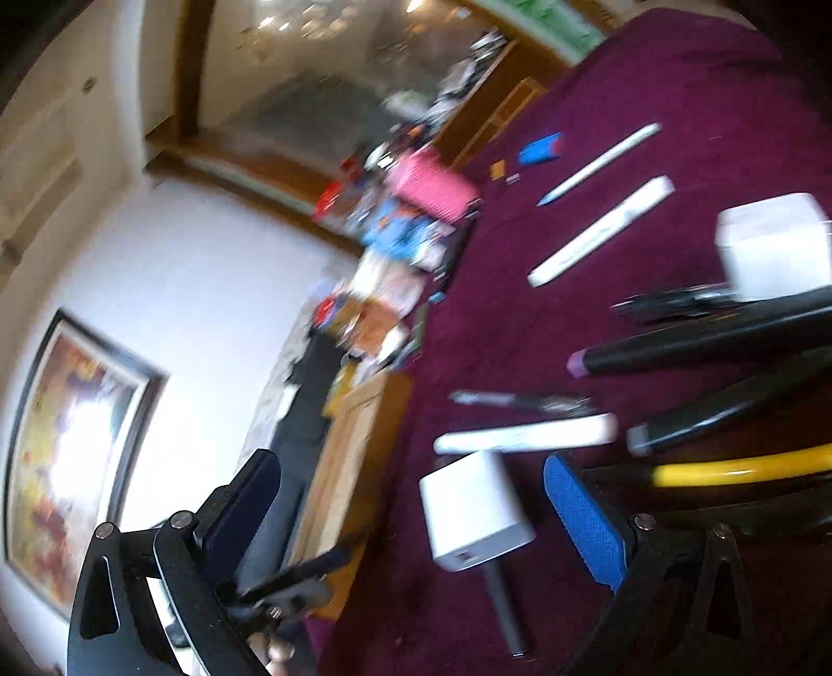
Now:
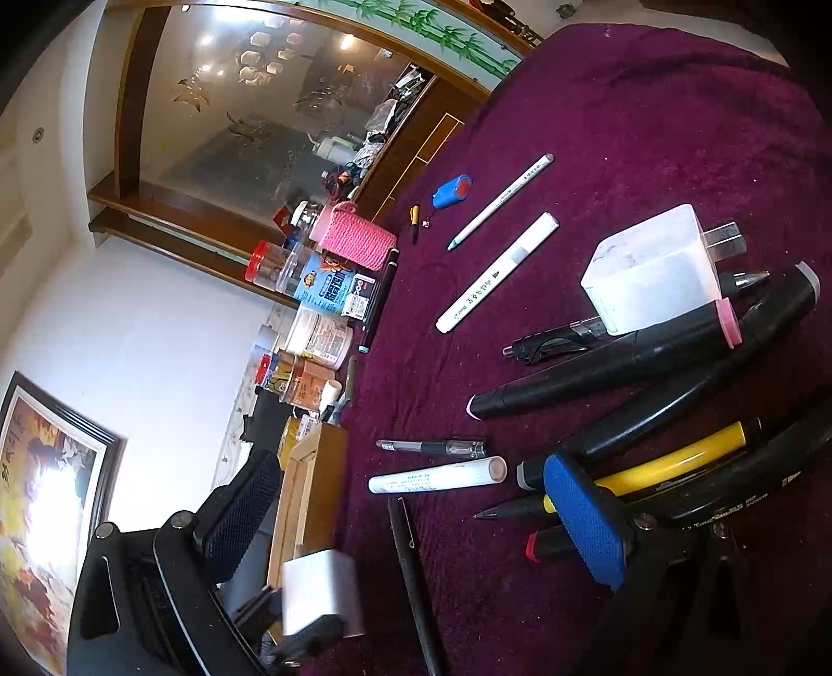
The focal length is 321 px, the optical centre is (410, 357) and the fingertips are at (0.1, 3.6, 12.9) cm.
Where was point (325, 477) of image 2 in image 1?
[382, 426]
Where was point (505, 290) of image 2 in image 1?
[612, 248]
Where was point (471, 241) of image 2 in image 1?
[568, 198]
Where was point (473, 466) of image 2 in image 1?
[575, 424]
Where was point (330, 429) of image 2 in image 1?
[393, 377]
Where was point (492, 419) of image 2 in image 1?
[598, 377]
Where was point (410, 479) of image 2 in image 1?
[491, 436]
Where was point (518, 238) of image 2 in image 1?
[625, 199]
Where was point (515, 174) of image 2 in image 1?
[615, 139]
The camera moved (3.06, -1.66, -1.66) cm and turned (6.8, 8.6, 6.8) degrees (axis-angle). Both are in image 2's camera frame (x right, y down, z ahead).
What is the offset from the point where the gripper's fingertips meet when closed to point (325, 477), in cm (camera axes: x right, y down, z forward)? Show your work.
In image 1: (382, 426)
Lens distortion: too large to triangulate
Depth ≈ 33.9 cm
Right of the camera ≈ -9.8 cm
Down from the camera ≈ 13.6 cm
From the fingertips = (right, down, depth) - fingertips = (-9.8, 13.6, 33.9) - (0.1, 3.6, 12.9) = (-9.9, 10.0, 21.0) cm
Between the fingers? no
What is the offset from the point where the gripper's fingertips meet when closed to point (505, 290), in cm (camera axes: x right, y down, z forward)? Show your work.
In image 1: (612, 248)
Lens distortion: too large to triangulate
Depth ≈ 21.0 cm
Right of the camera ≈ 6.5 cm
Down from the camera ≈ -4.6 cm
From the fingertips = (right, down, depth) - fingertips = (6.5, -4.6, 21.0) - (0.1, 3.6, 12.9) = (6.4, -8.2, 8.1) cm
Between the fingers? no
